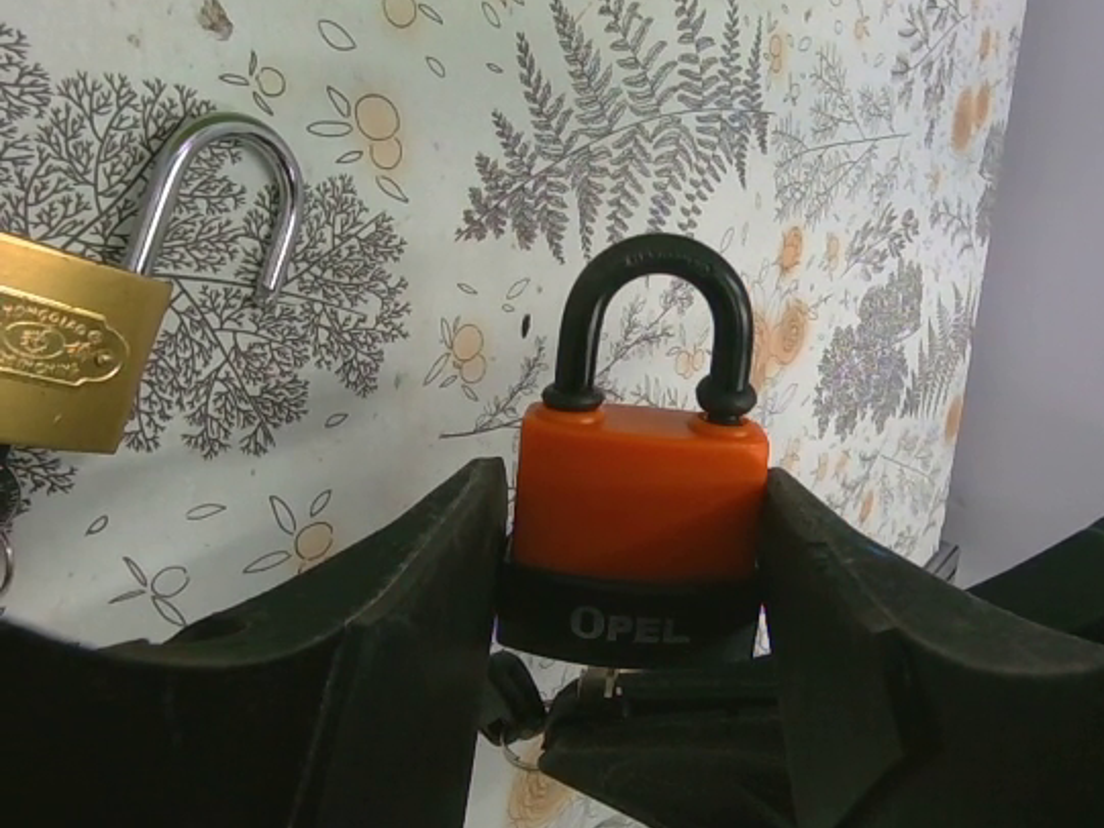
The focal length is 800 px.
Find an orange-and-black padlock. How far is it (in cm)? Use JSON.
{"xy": [633, 561], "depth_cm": 13.0}
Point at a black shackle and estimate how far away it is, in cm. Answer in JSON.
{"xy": [727, 398], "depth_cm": 13.2}
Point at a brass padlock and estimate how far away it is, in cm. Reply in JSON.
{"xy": [78, 319], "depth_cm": 12.5}
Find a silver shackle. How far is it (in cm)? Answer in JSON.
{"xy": [211, 129], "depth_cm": 14.0}
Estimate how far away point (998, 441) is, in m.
0.674
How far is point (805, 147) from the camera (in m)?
0.336
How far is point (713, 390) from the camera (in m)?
0.133
